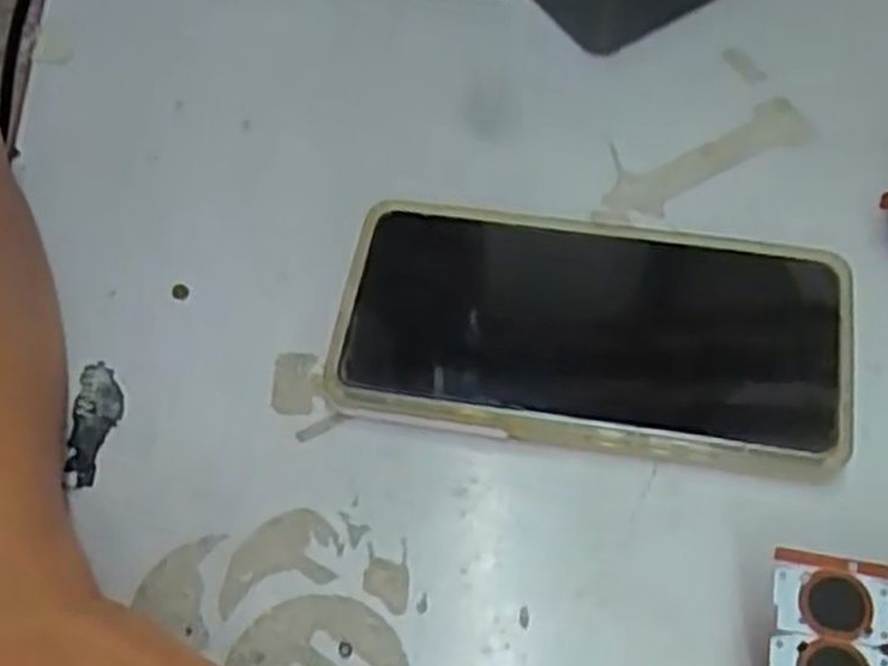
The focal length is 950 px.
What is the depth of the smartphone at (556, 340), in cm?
31.8
